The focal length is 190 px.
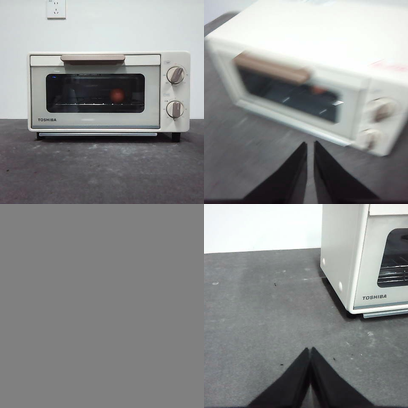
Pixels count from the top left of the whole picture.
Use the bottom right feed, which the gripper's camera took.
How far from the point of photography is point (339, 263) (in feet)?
1.096

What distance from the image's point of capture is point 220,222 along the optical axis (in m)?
0.624

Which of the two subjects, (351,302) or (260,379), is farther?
(351,302)

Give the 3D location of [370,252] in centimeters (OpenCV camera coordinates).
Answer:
(8.9, -7.4, 26.6)

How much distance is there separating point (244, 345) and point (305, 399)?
5.14 inches

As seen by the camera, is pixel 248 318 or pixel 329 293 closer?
pixel 248 318

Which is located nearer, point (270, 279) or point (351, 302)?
point (351, 302)

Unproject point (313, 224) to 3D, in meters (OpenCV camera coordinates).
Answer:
(0.028, -0.285, 0.676)

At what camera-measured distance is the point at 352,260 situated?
280 millimetres

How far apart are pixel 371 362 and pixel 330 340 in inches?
2.73

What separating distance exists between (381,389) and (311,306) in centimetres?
20.4

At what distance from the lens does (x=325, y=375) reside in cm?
8.3

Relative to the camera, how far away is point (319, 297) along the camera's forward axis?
42.2 centimetres

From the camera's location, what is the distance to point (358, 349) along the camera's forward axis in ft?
0.956

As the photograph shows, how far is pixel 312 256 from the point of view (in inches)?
25.45

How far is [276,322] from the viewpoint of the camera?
34.9cm

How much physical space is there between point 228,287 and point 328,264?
241mm
